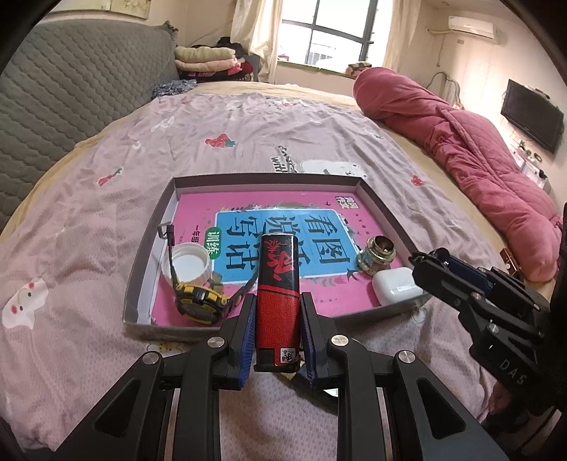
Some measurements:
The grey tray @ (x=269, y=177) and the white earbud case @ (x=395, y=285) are 228 mm apart.
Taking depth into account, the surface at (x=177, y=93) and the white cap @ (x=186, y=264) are 1285 mm apart.
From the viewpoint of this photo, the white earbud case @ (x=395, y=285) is 197 mm away.
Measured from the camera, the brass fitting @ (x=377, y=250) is 218 mm away.
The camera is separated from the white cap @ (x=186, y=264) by 200 mm.
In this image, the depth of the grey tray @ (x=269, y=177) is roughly 318 mm.
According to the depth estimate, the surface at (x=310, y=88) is 2303 mm from the camera.
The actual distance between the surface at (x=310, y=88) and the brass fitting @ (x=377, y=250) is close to 2910 mm.
